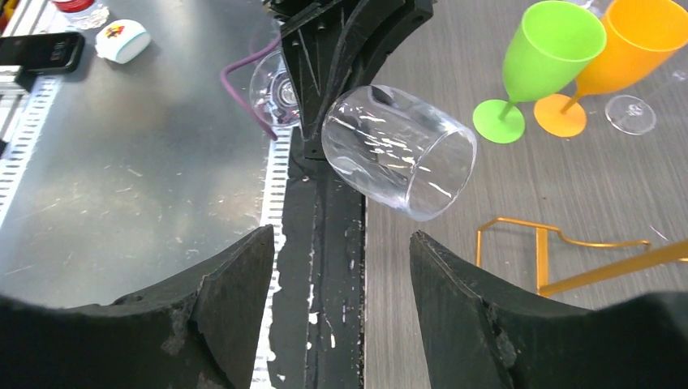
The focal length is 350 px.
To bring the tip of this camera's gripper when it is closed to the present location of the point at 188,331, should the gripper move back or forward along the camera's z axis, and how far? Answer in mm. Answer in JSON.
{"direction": "back", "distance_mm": 80}

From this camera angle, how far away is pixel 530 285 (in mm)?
418

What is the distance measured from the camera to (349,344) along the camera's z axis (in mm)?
395

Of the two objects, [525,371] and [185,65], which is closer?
[525,371]

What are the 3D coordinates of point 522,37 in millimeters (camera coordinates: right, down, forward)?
(182, -163, 358)

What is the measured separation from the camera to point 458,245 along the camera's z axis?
0.438 metres

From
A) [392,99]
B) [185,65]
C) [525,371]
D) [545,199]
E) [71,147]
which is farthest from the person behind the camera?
[185,65]

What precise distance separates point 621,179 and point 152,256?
24.53 inches

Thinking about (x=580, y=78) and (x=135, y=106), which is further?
(x=135, y=106)

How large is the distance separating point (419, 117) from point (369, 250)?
268mm

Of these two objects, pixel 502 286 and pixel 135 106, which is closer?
pixel 502 286

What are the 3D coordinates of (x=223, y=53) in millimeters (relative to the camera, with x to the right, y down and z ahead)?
(-196, -228, 557)

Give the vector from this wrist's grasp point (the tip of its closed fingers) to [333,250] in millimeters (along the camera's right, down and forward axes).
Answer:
(-13, 51, 287)

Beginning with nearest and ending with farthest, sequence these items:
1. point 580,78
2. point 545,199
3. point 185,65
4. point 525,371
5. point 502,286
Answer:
point 525,371
point 502,286
point 580,78
point 545,199
point 185,65

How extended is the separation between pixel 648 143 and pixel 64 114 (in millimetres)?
847

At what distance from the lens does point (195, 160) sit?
483 mm

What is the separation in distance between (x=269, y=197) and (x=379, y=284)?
0.179 m

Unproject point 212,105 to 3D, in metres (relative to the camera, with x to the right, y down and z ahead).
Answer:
(-0.198, -0.133, 0.518)

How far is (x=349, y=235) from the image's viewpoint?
0.444 meters

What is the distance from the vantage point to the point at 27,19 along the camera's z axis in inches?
22.85

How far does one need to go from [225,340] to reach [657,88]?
698 millimetres

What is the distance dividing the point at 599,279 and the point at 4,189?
69.8cm

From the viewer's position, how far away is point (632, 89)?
529 millimetres

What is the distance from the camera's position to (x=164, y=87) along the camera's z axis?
53.1 cm

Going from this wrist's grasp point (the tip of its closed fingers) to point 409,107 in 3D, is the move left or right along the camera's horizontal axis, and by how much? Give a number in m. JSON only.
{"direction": "right", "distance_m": 0.039}

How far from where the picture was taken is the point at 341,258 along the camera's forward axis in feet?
1.419

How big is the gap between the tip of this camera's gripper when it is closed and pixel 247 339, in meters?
0.056
